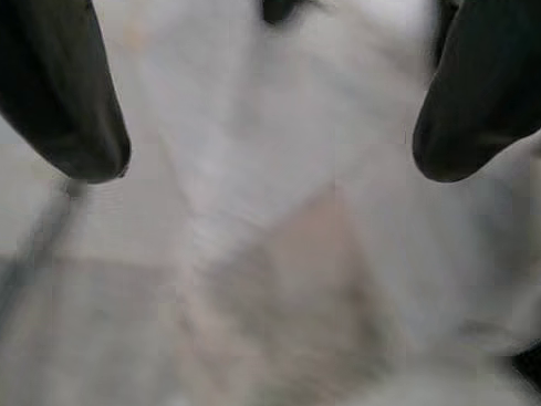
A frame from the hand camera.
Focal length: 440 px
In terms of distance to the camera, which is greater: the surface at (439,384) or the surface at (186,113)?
The surface at (439,384).

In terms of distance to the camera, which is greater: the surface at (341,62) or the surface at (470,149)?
The surface at (341,62).

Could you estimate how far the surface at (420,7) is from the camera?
23.5in.

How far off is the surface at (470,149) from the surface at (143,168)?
22.4in.

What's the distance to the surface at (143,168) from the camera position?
24.1in.

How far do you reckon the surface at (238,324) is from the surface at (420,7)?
20.2in.

